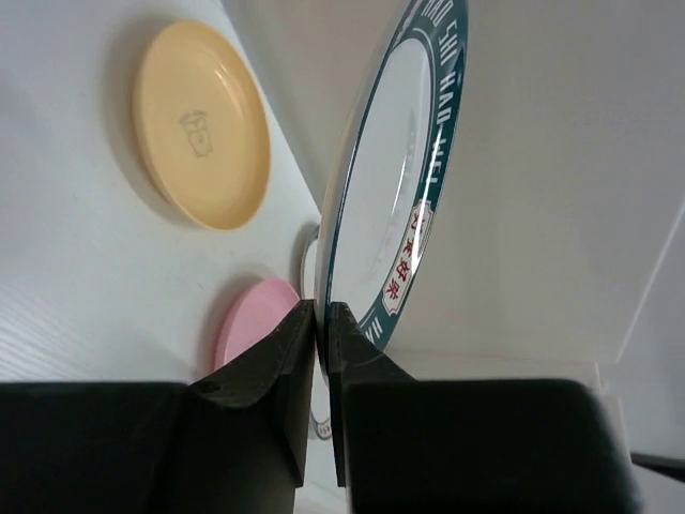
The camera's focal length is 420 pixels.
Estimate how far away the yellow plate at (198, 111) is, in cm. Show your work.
Physical span ≈ 19.2 cm
Edges: (171, 24), (231, 228)
Apparent span = √((231 − 171)² + (228 − 24)²) = 213 px
Distance = focal length × physical span ÷ apparent span = 420 × 19.2 ÷ 213 = 37.9 cm
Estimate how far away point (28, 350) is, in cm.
26.4
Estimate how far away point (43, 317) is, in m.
0.27
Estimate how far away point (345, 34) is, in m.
0.48
